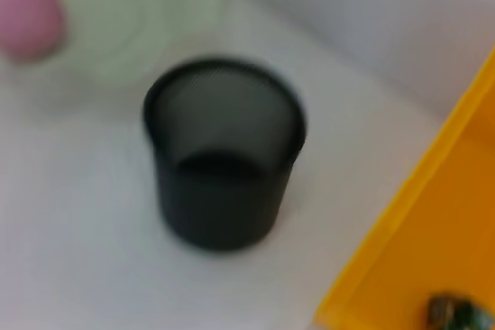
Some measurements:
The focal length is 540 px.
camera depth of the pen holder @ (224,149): 37 cm
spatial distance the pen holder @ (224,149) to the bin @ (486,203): 20 cm
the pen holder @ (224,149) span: 12 cm
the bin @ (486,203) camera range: 40 cm
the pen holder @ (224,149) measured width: 8 cm
